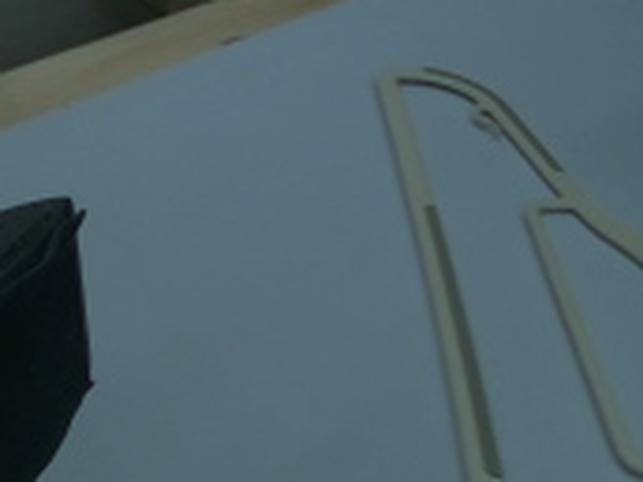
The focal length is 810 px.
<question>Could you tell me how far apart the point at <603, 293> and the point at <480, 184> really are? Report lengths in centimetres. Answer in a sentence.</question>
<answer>Measured in 3D, the distance from the point at <603, 293> to the point at <480, 184> is 9.0 centimeters.</answer>
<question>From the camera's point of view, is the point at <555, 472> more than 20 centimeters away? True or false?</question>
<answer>True</answer>
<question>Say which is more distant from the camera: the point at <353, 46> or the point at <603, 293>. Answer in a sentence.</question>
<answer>Of the point at <353, 46> and the point at <603, 293>, the more remote from the camera is the point at <353, 46>.</answer>
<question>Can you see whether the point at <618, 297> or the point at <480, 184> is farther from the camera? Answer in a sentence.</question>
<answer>Looking at the point at <618, 297> and the point at <480, 184>, the one further back is the point at <480, 184>.</answer>
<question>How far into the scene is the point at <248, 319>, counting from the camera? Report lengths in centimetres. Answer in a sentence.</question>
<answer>Judging by eye, the point at <248, 319> is 34.0 centimeters from the camera.</answer>
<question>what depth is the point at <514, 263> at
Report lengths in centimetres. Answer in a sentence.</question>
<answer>From the viewpoint of this photo, the point at <514, 263> is 36.7 centimeters away.</answer>
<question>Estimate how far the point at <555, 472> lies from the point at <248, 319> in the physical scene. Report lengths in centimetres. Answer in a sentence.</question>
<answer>The real-world distance between the point at <248, 319> and the point at <555, 472> is approximately 13.3 centimeters.</answer>
